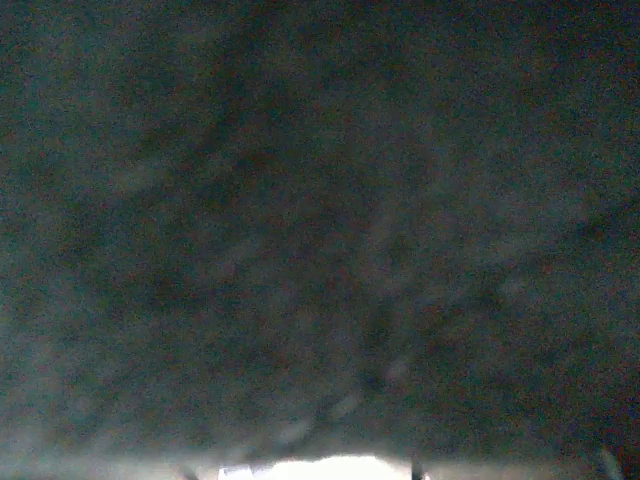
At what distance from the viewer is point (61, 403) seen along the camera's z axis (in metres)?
0.030

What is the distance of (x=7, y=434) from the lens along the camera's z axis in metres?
0.031

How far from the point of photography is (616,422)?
3.2 cm

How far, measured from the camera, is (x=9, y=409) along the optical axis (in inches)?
1.18
